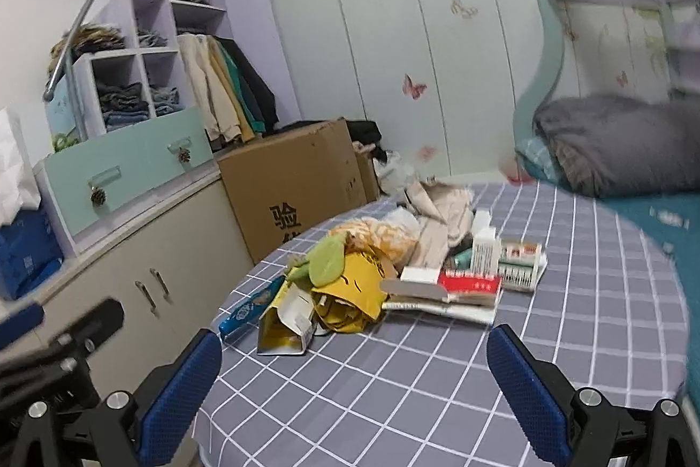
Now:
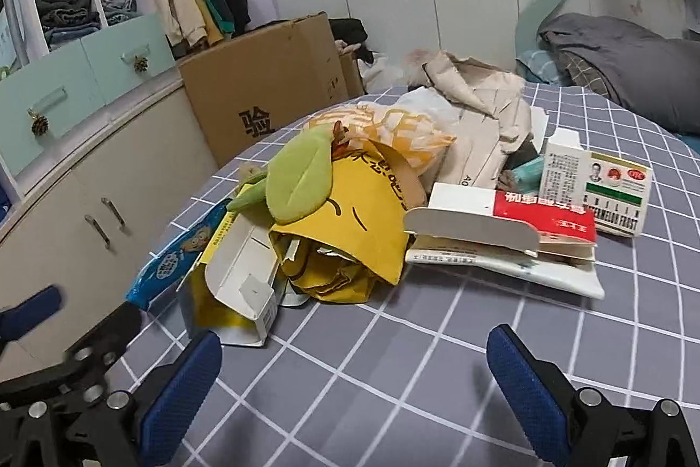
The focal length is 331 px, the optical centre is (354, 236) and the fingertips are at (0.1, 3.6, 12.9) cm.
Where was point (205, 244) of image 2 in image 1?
[270, 300]
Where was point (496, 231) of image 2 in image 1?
[433, 291]
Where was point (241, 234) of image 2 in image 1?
[294, 293]
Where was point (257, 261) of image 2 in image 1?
[303, 307]
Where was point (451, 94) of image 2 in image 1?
[422, 209]
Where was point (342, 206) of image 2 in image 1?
[348, 279]
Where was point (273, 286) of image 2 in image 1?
[311, 321]
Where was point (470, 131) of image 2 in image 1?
[430, 234]
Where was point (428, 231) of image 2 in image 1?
[394, 291]
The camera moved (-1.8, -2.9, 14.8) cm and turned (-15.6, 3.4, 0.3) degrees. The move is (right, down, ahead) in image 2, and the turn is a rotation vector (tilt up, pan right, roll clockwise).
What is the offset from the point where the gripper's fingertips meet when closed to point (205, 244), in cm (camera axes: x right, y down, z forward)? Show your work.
Match in image 1: (270, 300)
Lens distortion: too large to triangulate
Estimated depth ≈ 21.5 cm
Right of the camera ≈ -10.4 cm
Down from the camera ≈ 0.6 cm
From the fingertips = (right, down, depth) - fingertips = (-10.4, 0.6, 21.5) - (0.1, 3.6, 12.9) = (-10.5, -3.0, 8.6) cm
Is that point where the fingertips would close? no
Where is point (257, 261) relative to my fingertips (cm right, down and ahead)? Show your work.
Match in image 1: (303, 307)
Lens distortion: too large to triangulate
Estimated depth ≈ 16.6 cm
Right of the camera = (x - centre x) · depth / focal length = (257 - 354) · 16.6 / 331 = -4.9 cm
Down from the camera = (y - centre y) · depth / focal length = (261 - 236) · 16.6 / 331 = 1.3 cm
From the fingertips = (right, down, depth) - fingertips = (-4.9, 1.3, 16.6) - (0.1, 3.6, 12.9) = (-5.0, -2.3, 3.7) cm
Is that point where the fingertips would close? no
